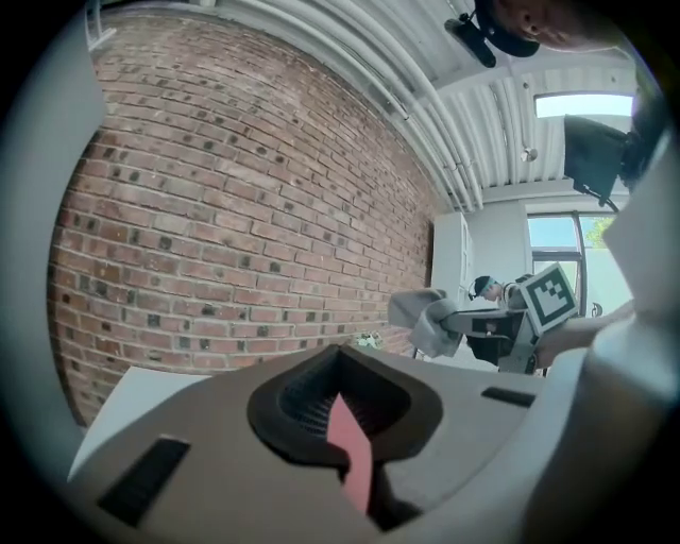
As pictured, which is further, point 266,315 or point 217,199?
point 266,315

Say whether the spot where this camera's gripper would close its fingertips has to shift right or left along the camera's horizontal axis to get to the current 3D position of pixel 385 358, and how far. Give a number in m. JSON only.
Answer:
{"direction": "right", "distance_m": 0.021}

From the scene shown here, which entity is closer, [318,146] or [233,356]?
[233,356]

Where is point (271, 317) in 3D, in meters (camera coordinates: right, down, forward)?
(-0.240, 0.177, 0.543)

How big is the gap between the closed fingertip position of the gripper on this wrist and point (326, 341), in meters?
0.66

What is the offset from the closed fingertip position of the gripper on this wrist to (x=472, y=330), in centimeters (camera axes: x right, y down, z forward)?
(18.2, 3.5, 6.8)

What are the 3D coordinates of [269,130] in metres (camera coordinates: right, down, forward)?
(-0.273, -0.554, 0.493)

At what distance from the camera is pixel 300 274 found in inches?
24.22

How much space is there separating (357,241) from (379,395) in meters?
0.77

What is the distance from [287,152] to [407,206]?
3.182 feet

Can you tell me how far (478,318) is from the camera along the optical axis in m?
0.17

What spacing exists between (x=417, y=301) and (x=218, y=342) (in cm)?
58.1

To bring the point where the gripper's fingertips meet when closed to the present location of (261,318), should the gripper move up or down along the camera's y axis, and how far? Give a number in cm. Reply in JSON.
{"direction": "down", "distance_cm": 12.3}

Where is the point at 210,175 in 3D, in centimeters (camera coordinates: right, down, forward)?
(-40.8, -29.9, 39.3)

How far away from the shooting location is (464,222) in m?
1.30

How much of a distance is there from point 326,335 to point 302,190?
2.089 feet

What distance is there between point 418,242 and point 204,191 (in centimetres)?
141.9

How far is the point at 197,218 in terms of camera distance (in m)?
0.38

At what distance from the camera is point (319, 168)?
652 millimetres

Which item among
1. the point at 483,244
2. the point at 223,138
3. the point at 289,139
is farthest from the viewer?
the point at 483,244

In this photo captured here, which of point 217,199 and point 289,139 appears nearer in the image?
point 217,199

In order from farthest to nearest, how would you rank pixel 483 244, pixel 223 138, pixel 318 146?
pixel 483 244
pixel 318 146
pixel 223 138

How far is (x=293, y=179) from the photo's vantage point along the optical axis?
580 mm

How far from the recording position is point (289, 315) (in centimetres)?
58.8

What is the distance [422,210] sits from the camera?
1.36 m

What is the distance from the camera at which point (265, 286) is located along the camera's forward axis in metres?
0.53

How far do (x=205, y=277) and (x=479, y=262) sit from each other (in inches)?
115.18
